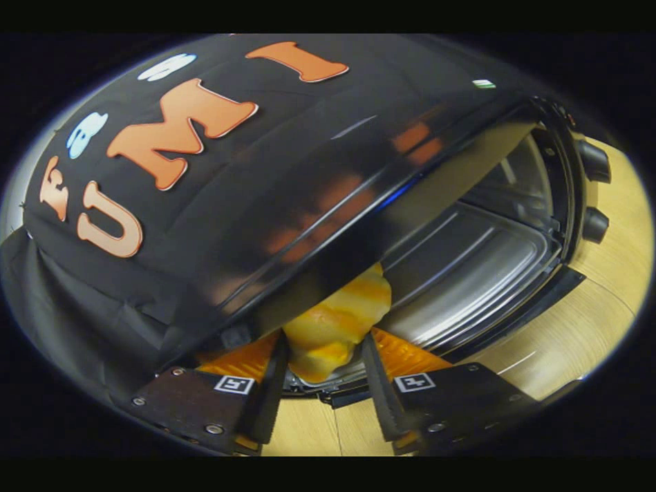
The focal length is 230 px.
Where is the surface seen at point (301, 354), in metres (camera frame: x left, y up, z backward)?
(0.015, -0.072, -0.116)

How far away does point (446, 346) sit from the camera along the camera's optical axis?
13.9cm

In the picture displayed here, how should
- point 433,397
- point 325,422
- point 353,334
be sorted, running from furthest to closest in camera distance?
point 325,422
point 353,334
point 433,397

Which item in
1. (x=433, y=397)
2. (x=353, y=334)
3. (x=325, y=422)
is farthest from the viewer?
(x=325, y=422)

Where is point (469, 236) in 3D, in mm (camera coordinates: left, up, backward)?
(-131, 11, -180)

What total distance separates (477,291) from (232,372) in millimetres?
164

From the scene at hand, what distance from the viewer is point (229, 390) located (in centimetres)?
5.9

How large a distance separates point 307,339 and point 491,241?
0.167 meters

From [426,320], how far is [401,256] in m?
0.100

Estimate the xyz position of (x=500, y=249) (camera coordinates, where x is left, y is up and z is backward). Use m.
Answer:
(-0.136, -0.002, -0.140)

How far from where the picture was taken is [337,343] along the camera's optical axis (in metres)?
0.113

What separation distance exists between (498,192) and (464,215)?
68 millimetres

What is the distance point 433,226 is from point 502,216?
8.9cm

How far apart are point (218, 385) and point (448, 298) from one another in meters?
0.163

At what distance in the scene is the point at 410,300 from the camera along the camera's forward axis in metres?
0.181

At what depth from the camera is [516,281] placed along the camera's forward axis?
0.383 ft

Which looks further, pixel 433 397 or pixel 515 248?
pixel 515 248

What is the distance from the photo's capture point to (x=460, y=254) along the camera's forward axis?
174 millimetres

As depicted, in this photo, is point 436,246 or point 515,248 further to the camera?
point 436,246

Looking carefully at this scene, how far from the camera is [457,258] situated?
176mm

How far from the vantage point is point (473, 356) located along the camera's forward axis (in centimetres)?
14.1

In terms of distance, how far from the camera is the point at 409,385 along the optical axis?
64 millimetres
